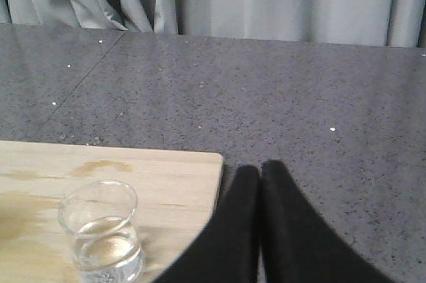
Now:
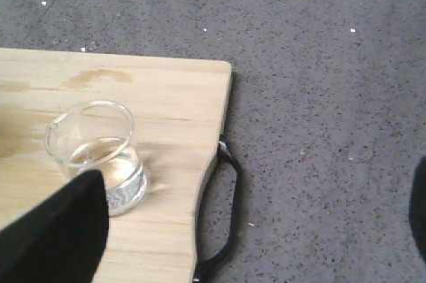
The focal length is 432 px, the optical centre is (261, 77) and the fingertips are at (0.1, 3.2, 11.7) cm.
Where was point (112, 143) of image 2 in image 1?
[115, 222]
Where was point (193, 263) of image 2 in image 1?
out of view
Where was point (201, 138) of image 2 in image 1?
[194, 222]
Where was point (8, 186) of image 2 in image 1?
[12, 265]
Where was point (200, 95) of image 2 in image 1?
[194, 184]
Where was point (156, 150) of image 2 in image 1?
[152, 233]
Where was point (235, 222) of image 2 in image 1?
out of view
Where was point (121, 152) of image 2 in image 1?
[121, 231]
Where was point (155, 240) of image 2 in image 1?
out of view
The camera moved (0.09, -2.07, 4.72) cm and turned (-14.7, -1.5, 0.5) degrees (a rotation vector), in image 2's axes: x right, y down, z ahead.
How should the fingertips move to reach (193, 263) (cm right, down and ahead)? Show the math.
Match in image 1: out of view, so can't triangulate
Estimated depth ≈ 25.5 cm
Right of the camera = (x - centre x) × depth / focal length = (193 - 261) × 25.5 / 432 = -4.0 cm
Down from the camera = (y - centre y) × depth / focal length = (263 - 77) × 25.5 / 432 = 11.0 cm
Offset = (right, down, depth) - fingertips = (-4.0, 11.0, 25.5) - (0.1, 3.2, 11.7) = (-4.1, 7.8, 13.8) cm
Between the fingers? no
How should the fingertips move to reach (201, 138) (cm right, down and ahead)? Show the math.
Match in image 1: (194, 222)
Lens distortion: small
Without the rotation = (194, 222) rotated by (14.7, 1.5, -0.5) degrees = (209, 106)
Shift in y = 106 - 138 = -32 px
Pixels from centre = 106 - 77 = 29 px
Depth = (focal length × move down - pixels from centre × move ahead) / shift = (432 × (-2.07) - 29 × 4.72) / (-32) = (-894.24 - 136.88) / (-32) = -1031.12 / (-32) = 32.2 cm
Right of the camera = (x - centre x) × depth / focal length = (201 - 261) × 32.2 / 432 = -4.5 cm
Down from the camera = (y - centre y) × depth / focal length = (138 - 77) × 32.2 / 432 = 4.5 cm
Offset = (right, down, depth) - fingertips = (-4.5, 4.5, 32.2) - (0.1, 3.2, 11.7) = (-4.6, 1.3, 20.5) cm
Between the fingers? no
